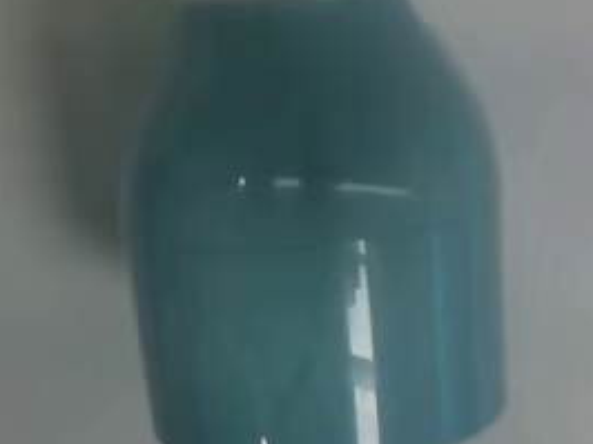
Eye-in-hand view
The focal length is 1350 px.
**Question:** Tell me the distance from the camera to point (x=371, y=141).
**Answer:** 0.192 m

**Question:** Tell me the distance from the viewpoint to point (x=520, y=262).
**Answer:** 0.284 m

**Question:** does point (x=215, y=436) exceed 0.1 m in distance from the camera
**Answer:** Yep

**Question:** Is point (x=587, y=137) farther from the camera than point (x=308, y=375)?
**Answer:** Yep

**Question:** Depth to point (x=43, y=172), please.
**Answer:** 0.280 m

